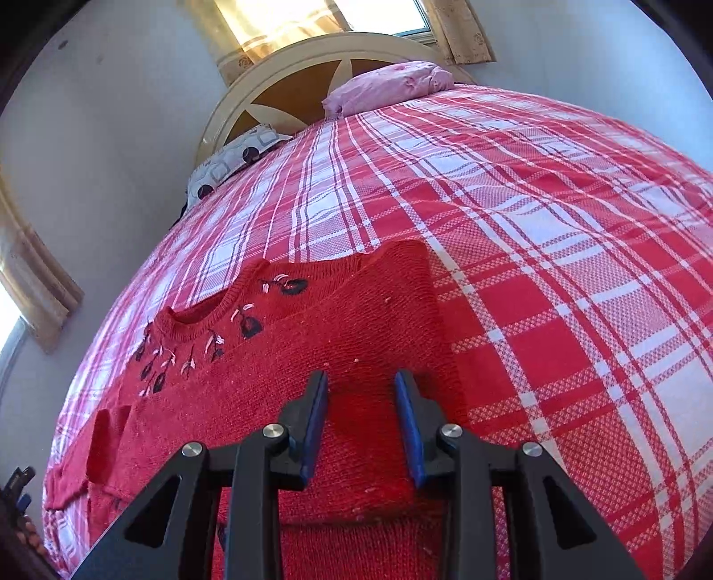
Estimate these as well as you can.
**Question:** How far is the point at (x=309, y=352) from where the picture was taken in inches? Roughly is fine.
**Answer:** 6 inches

**Question:** Who is nearer to the camera, the point at (x=149, y=226) or the point at (x=500, y=287)?
**Answer:** The point at (x=500, y=287)

**Question:** Need depth of the point at (x=530, y=124) from the camera. Use inches. Roughly is fine.
**Answer:** 12 inches

